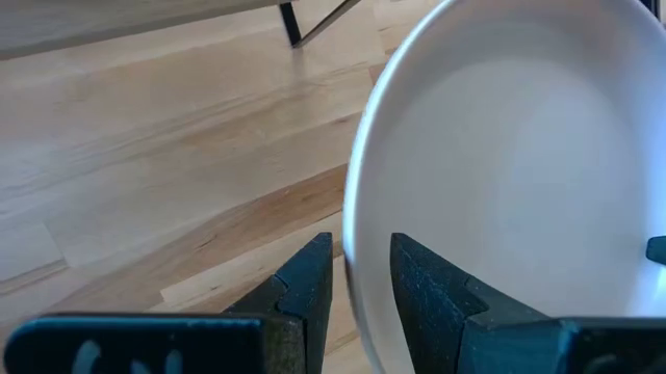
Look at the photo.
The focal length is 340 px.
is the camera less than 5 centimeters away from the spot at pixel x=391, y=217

no

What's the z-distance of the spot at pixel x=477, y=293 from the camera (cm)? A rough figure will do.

About 7 centimeters from the camera.

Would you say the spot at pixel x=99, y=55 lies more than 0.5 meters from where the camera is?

no

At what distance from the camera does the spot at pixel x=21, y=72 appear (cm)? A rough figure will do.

That's 23 centimeters.

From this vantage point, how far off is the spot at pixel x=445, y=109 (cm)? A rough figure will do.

The depth is 13 centimeters.

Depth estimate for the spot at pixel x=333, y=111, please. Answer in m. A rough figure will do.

Roughly 0.32 meters.

